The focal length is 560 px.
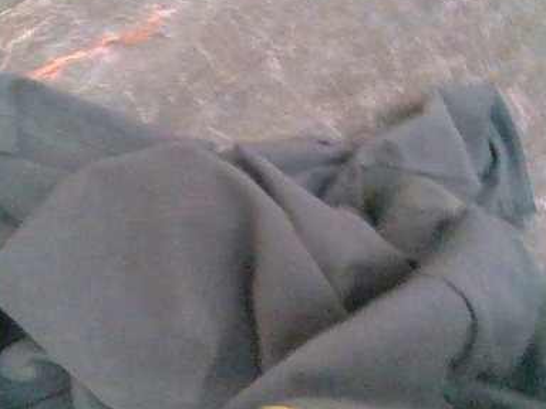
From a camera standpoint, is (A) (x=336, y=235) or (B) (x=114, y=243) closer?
(B) (x=114, y=243)

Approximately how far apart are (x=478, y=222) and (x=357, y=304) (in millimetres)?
61

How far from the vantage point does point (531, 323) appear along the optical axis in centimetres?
22.8

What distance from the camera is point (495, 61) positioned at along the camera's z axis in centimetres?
36.9

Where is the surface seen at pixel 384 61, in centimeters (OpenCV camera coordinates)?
(6.3, -8.1, 32.9)

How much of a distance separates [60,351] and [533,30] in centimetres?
36.1

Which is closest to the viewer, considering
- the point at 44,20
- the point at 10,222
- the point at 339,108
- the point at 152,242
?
the point at 152,242

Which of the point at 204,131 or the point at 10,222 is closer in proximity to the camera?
the point at 10,222

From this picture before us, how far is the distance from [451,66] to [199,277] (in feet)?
0.769

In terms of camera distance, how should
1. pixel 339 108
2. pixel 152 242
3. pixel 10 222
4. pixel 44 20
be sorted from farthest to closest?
pixel 339 108 → pixel 44 20 → pixel 10 222 → pixel 152 242

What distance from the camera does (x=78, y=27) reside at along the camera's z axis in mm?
252

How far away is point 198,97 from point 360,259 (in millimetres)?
115

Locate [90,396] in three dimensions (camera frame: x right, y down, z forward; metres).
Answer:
(-0.068, 0.072, 0.201)

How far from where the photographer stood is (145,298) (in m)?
0.191

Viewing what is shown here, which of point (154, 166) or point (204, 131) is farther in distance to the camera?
point (204, 131)

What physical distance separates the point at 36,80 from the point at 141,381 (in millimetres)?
139

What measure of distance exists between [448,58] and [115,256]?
25.1cm

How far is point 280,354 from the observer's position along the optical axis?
7.94 inches

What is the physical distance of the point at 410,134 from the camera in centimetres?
27.8

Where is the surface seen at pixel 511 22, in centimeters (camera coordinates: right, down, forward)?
(15.5, -11.9, 38.1)

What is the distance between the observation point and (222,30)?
285 millimetres

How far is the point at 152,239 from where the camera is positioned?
0.189 m

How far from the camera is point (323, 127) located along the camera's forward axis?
30.4cm
